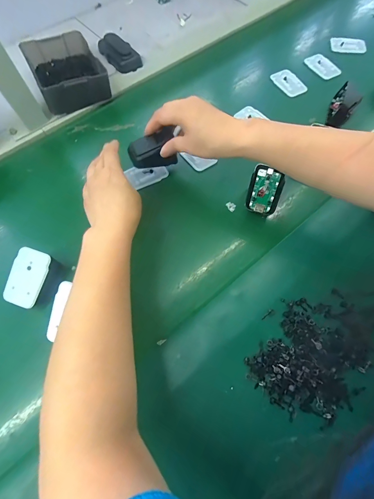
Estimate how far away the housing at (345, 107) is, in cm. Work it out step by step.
Opposite edges: (352, 86), (326, 125)
True span ≈ 8.0 cm
Span in pixels = sqrt((352 - 326)^2 + (125 - 86)^2) = 47 px
Focal length ≈ 260 px
Distance from the camera = focal length * true span / span in pixels = 260 * 8.0 / 47 = 44.3 cm
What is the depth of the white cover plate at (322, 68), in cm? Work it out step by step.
Opposite edges: (310, 56), (335, 77)
True span ≈ 6.4 cm
Span in pixels = sqrt((335 - 310)^2 + (77 - 56)^2) = 33 px
Distance from the camera = focal length * true span / span in pixels = 260 * 6.4 / 33 = 50.4 cm
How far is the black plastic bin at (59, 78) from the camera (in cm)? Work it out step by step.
Opposite edges: (52, 36), (86, 107)
True span ≈ 14.3 cm
Span in pixels = sqrt((86 - 52)^2 + (107 - 36)^2) = 79 px
Distance from the camera = focal length * true span / span in pixels = 260 * 14.3 / 79 = 47.1 cm
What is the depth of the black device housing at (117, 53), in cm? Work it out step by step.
Opposite edges: (103, 36), (136, 70)
True span ≈ 9.5 cm
Span in pixels = sqrt((136 - 103)^2 + (70 - 36)^2) = 47 px
Distance from the camera = focal length * true span / span in pixels = 260 * 9.5 / 47 = 52.6 cm
